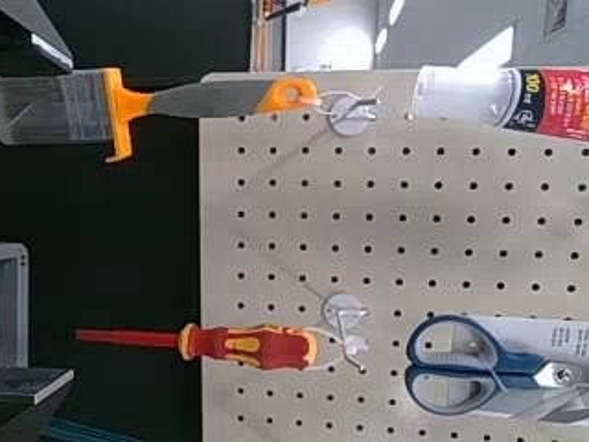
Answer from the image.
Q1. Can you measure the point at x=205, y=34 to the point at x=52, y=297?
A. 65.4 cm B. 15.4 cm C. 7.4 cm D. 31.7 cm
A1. D. 31.7 cm

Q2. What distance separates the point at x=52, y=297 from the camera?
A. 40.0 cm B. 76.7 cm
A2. A. 40.0 cm

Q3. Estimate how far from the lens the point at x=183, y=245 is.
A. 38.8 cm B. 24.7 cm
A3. A. 38.8 cm

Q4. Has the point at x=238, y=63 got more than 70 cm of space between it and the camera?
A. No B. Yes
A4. A. No

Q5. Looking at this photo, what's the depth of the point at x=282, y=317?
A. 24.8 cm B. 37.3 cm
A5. B. 37.3 cm

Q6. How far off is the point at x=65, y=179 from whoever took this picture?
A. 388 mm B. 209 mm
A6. A. 388 mm

